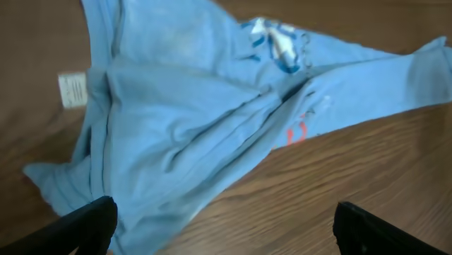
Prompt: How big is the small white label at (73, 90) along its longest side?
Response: A ruler laid along the small white label at (73, 90) would read about 2.9 cm.

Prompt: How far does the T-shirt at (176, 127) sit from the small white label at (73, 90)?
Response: The small white label at (73, 90) and the T-shirt at (176, 127) are 9.1 cm apart.

